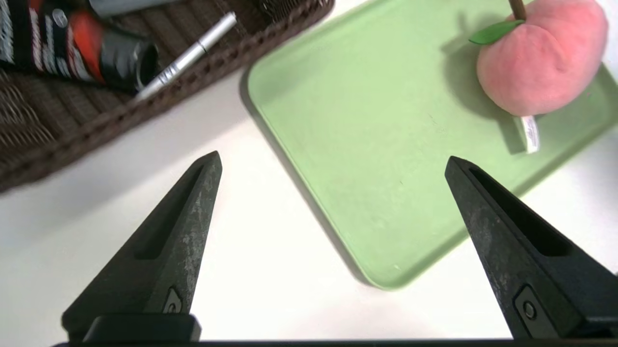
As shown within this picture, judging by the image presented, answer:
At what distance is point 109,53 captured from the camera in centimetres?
24.7

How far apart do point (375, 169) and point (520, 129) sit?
167mm

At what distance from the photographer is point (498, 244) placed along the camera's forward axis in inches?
3.55

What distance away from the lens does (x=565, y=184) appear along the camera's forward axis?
0.355 meters

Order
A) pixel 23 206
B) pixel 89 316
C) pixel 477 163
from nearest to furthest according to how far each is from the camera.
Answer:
pixel 89 316
pixel 23 206
pixel 477 163

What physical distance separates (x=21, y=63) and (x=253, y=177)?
21.3 cm

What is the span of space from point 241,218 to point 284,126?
0.330 ft

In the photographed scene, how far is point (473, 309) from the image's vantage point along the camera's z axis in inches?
12.74

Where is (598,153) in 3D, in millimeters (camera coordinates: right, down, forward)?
(345, -27, 366)

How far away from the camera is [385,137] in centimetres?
32.8

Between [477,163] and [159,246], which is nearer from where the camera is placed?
[159,246]

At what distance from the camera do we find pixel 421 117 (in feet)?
1.104

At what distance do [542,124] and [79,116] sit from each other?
0.487 m

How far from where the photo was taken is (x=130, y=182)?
28.9cm

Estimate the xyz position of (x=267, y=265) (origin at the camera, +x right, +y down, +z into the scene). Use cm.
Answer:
(-4.0, 8.7, 29.9)

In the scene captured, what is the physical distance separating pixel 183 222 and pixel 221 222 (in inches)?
8.65

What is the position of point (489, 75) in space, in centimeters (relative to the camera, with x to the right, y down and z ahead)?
(18.0, -10.0, 30.8)

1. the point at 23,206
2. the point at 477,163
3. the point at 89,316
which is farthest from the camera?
the point at 477,163

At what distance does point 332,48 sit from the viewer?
331mm

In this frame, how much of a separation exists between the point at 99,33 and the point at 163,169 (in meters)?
0.122

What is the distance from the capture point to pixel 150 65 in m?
0.272

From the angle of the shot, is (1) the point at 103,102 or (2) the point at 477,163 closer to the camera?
(1) the point at 103,102

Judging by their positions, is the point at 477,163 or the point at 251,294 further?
the point at 477,163
